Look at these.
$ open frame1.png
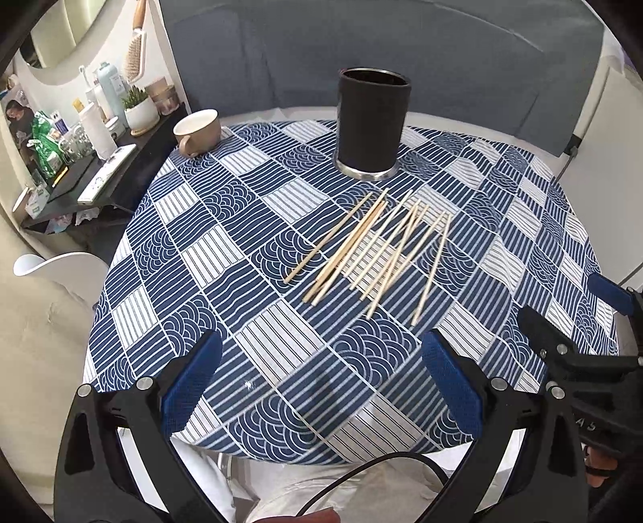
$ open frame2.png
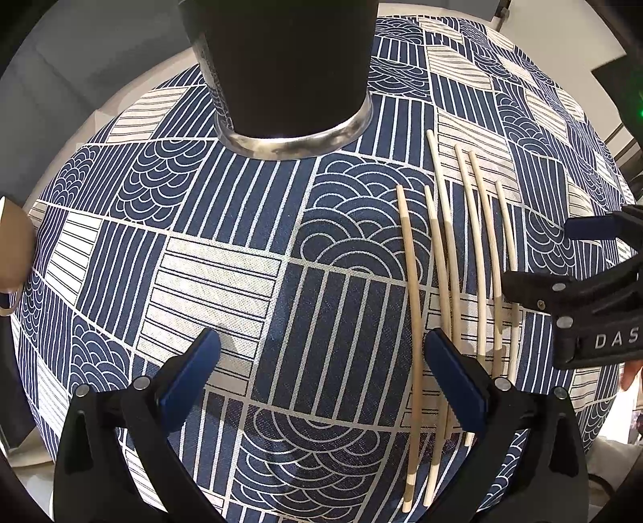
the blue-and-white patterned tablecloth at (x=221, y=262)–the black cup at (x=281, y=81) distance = 97 mm.
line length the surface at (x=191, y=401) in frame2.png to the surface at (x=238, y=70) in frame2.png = 141 mm.
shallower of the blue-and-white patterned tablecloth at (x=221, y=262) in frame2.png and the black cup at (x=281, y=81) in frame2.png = The black cup.
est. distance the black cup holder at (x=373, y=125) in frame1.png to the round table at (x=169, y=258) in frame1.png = 346 mm.
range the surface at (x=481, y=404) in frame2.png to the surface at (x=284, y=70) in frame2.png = 151 mm.
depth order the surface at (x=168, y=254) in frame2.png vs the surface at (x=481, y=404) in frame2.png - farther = The surface at (x=168, y=254) in frame2.png.
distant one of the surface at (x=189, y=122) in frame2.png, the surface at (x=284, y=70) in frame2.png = The surface at (x=189, y=122) in frame2.png.
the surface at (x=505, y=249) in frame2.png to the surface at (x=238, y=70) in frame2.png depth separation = 39 mm.
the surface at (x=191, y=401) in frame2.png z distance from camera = 70 mm.
